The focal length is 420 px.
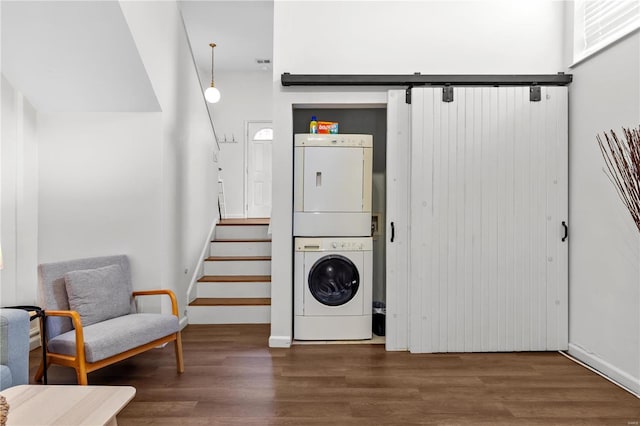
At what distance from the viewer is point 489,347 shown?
3404mm

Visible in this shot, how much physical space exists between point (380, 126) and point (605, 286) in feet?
8.11

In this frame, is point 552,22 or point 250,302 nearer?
point 552,22

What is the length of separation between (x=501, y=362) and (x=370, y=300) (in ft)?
3.66

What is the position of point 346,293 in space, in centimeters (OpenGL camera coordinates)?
(23, -70, -363)

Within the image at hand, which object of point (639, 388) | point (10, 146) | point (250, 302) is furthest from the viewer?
point (250, 302)

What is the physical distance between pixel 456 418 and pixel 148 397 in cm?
183

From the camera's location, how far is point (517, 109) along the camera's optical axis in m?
3.39

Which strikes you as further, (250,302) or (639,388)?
(250,302)

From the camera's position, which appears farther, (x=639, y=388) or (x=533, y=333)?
(x=533, y=333)

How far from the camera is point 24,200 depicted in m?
3.34

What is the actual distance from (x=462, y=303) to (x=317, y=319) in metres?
1.21

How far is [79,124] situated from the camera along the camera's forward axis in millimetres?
3428

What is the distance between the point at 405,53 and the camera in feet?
11.6

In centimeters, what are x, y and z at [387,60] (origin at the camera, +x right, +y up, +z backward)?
(57, 129, -354)

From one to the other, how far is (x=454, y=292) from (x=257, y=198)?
15.7ft

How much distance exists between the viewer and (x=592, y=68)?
3121 mm

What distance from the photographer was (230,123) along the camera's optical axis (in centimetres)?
745

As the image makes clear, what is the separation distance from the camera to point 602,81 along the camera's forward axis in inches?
118

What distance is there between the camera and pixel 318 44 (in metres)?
3.55

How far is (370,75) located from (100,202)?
246cm

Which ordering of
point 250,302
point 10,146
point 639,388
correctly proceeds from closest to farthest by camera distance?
point 639,388, point 10,146, point 250,302

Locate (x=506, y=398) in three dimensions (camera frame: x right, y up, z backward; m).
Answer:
(1.14, -1.13, -2.56)
